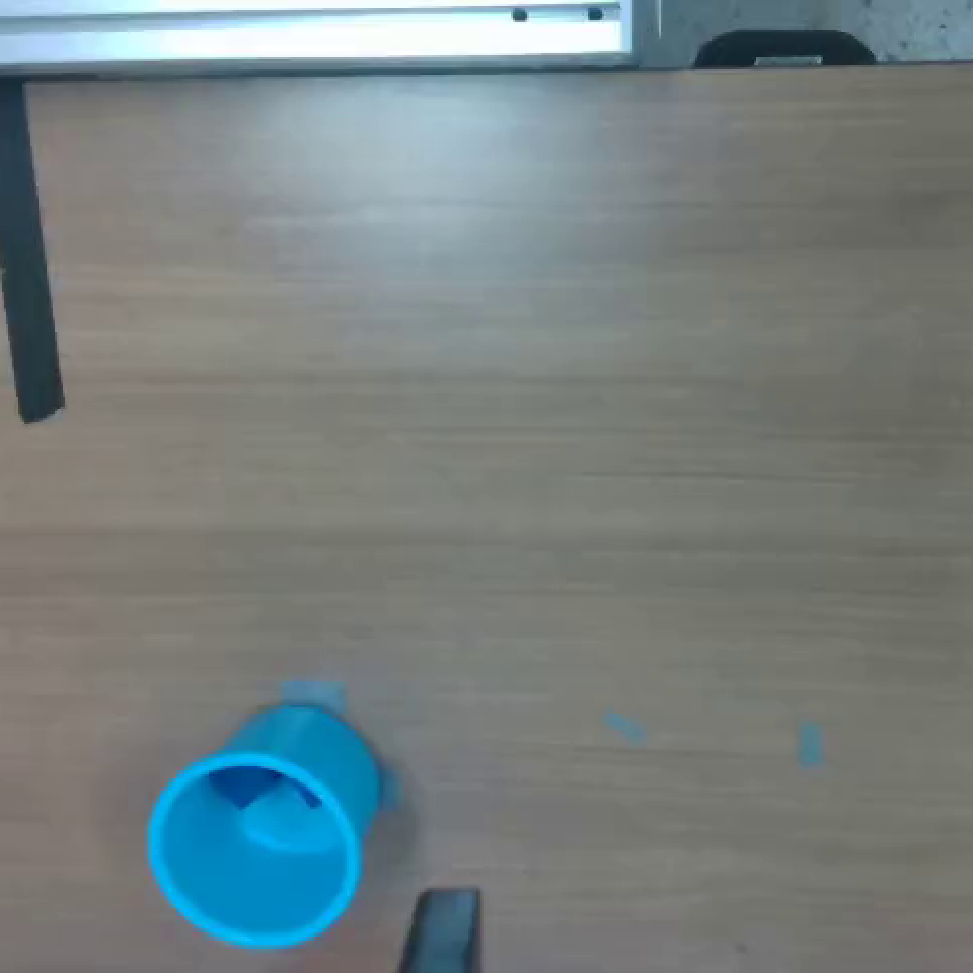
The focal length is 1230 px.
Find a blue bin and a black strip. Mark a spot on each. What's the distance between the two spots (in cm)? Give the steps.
Blue bin: pixel (258, 844), depth ≈ 64.6 cm
Black strip: pixel (21, 254), depth ≈ 58.7 cm
Difference in the image plane ≈ 30.9 cm
Depth difference = 64.6 − 58.7 = 5.9 cm
Distance = √(difference in the image plane² + depth difference²) = √(30.9² + 5.9²) = 31.5 cm
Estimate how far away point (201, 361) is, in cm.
59.2
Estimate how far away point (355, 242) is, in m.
0.571
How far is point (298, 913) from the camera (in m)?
0.598
